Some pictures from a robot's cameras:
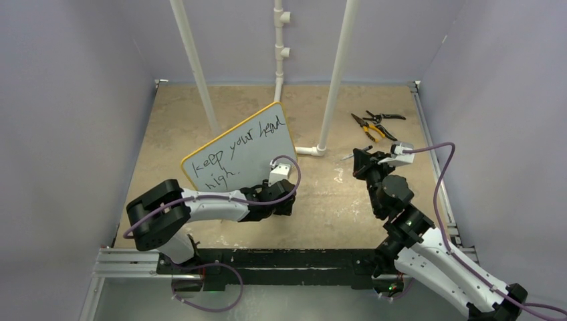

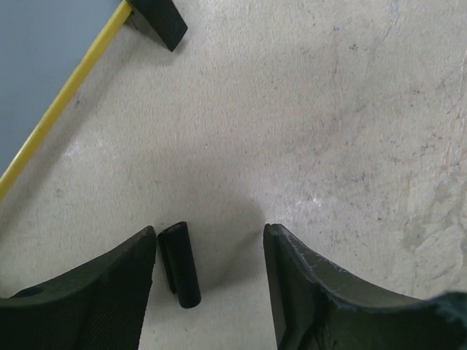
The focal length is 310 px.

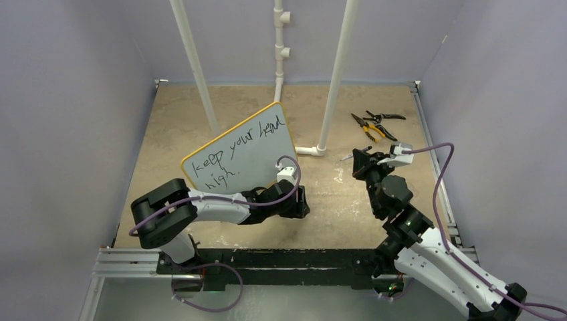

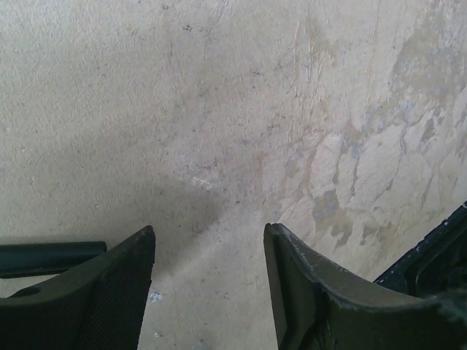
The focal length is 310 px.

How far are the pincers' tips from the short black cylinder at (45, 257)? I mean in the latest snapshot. 7.2 cm.
